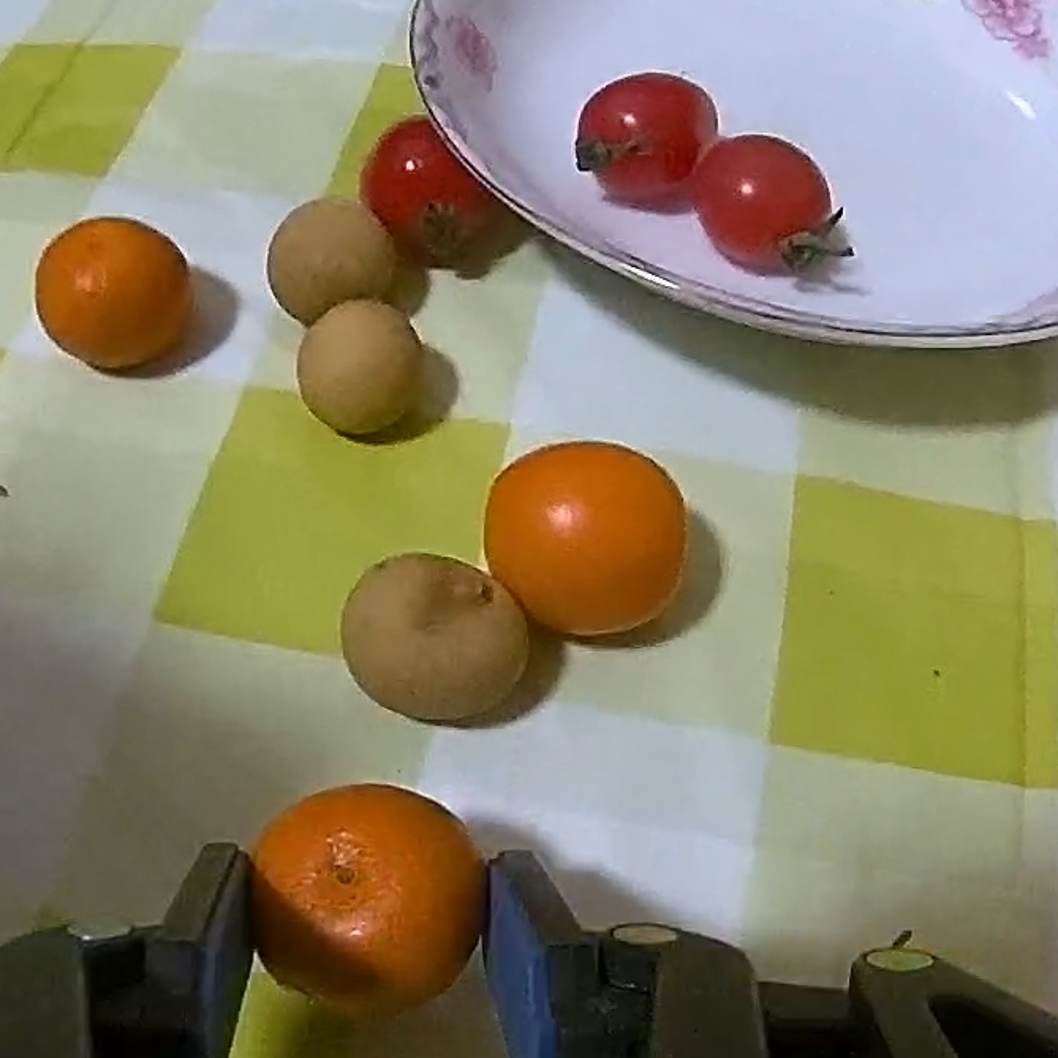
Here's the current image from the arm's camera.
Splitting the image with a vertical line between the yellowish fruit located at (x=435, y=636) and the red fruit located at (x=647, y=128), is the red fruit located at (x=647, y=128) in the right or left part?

right

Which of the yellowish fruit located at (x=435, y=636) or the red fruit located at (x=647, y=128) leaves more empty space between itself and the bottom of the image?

the red fruit

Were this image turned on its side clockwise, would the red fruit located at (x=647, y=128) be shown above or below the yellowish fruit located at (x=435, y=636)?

below

